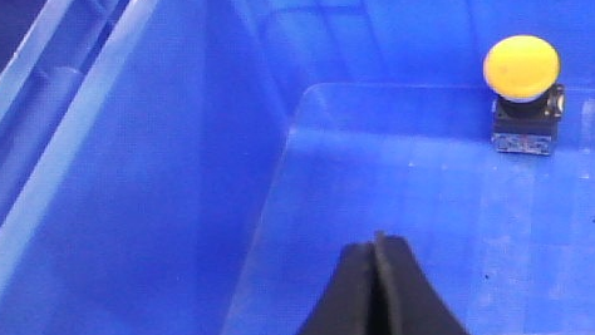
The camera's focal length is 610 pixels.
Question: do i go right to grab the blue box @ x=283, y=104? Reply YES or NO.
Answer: NO.

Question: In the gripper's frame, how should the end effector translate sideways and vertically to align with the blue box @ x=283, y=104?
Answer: The gripper should go 56 mm left and 62 mm down.

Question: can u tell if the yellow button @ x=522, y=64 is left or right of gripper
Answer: The yellow button @ x=522, y=64? right.

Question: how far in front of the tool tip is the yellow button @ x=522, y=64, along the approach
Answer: Estimated 200 mm.

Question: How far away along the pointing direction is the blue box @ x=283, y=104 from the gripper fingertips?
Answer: About 285 mm along the axis.

